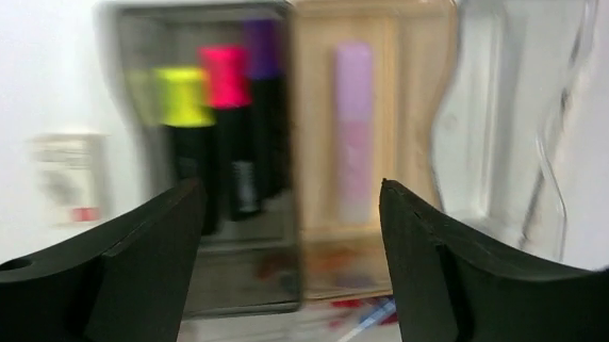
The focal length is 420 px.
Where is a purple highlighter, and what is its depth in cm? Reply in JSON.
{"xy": [354, 88], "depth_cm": 25.2}
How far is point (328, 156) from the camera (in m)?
0.266
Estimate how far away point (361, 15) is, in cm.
24.9
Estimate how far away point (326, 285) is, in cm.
24.1
